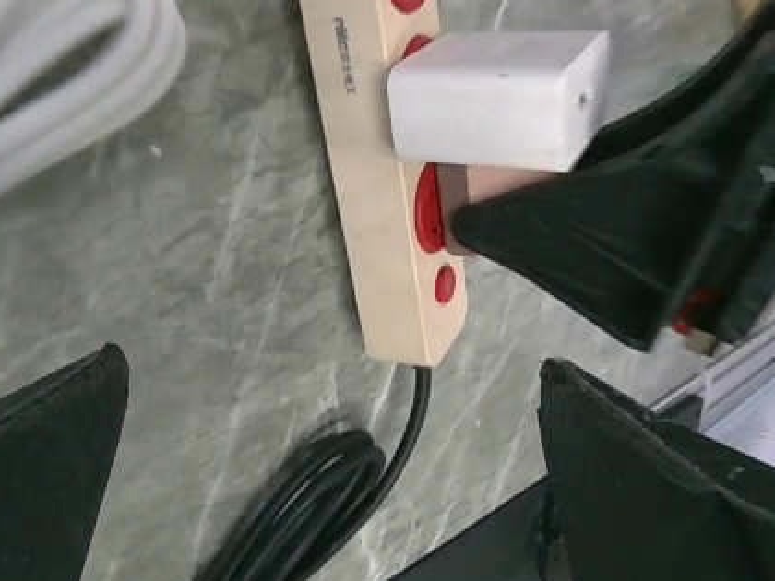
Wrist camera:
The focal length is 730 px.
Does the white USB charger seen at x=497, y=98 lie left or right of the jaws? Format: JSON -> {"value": "right"}
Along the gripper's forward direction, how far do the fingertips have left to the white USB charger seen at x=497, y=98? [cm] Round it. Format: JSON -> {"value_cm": 9}
